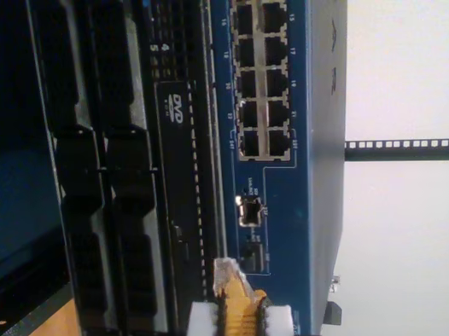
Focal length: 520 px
depth at the blue network switch located at (280, 49) (inches) ... 9
the small port located at (250, 206) distance from viewpoint (inches) ... 10
